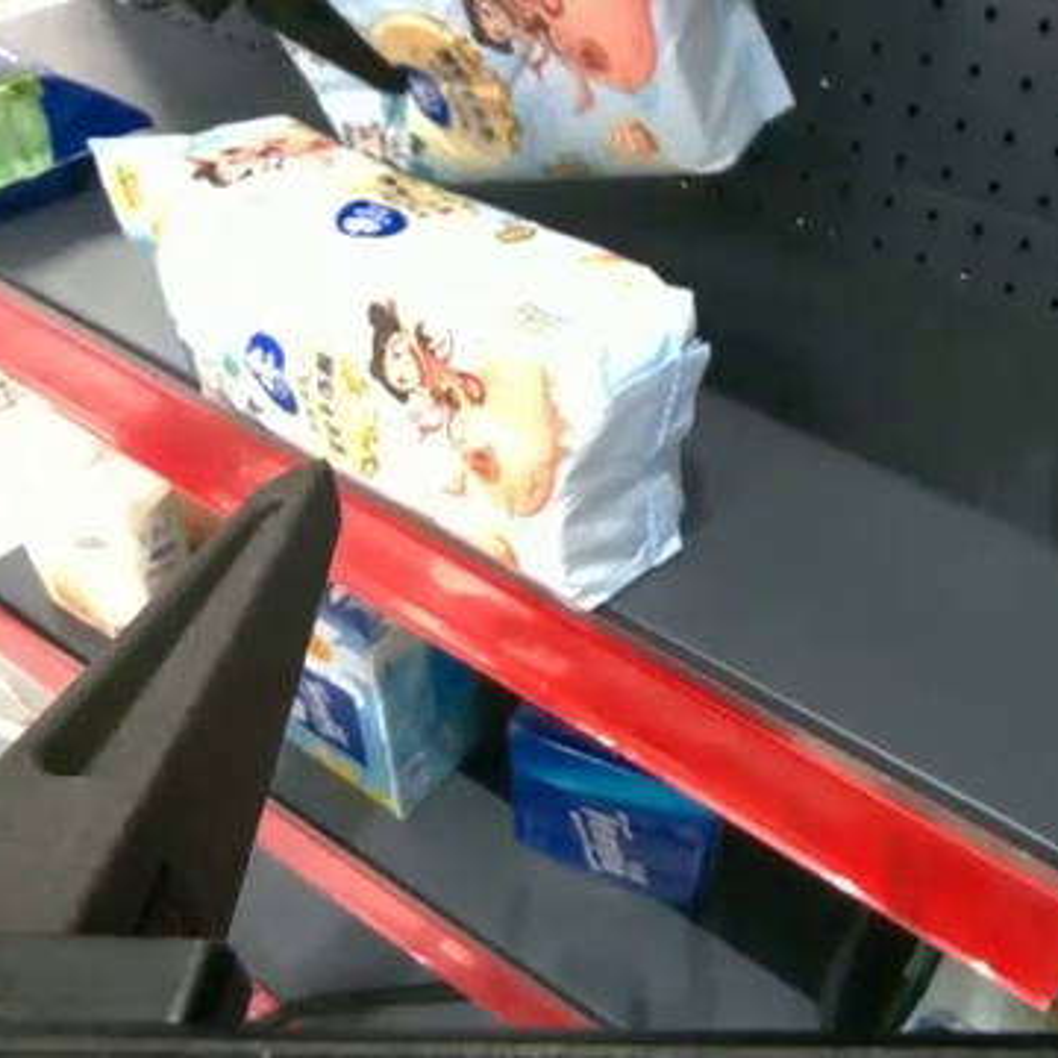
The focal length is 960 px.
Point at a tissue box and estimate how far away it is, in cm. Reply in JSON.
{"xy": [603, 818], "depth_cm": 64.3}
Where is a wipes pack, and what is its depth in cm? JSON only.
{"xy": [459, 351], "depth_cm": 29.2}
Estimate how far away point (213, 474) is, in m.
0.42
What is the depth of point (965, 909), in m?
0.29
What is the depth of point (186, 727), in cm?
8.2
